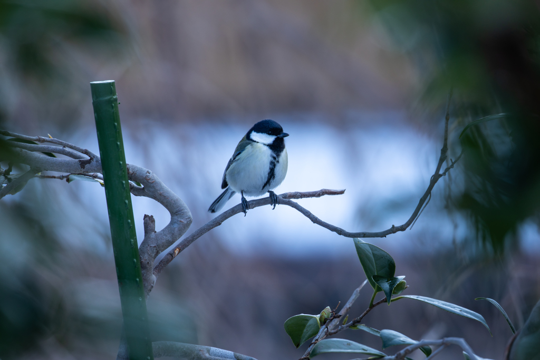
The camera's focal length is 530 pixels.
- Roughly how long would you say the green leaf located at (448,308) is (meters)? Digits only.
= 0.092
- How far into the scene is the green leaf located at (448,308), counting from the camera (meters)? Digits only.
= 0.515
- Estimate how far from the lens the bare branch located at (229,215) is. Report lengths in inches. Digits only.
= 24.0
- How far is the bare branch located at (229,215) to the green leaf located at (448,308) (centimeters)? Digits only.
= 25.4
